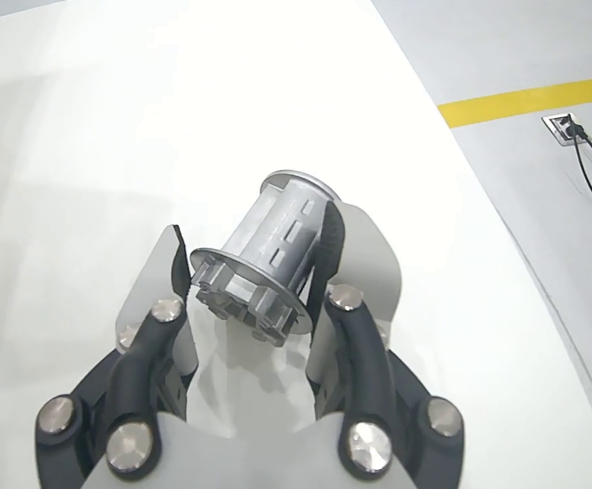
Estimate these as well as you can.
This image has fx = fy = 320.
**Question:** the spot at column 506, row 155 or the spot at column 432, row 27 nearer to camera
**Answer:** the spot at column 506, row 155

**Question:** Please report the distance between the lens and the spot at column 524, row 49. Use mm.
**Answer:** 1146mm

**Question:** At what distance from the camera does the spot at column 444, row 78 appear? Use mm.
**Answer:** 1074mm

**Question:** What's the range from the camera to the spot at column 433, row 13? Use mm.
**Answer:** 1212mm

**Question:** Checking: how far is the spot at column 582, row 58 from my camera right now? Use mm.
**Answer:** 1135mm

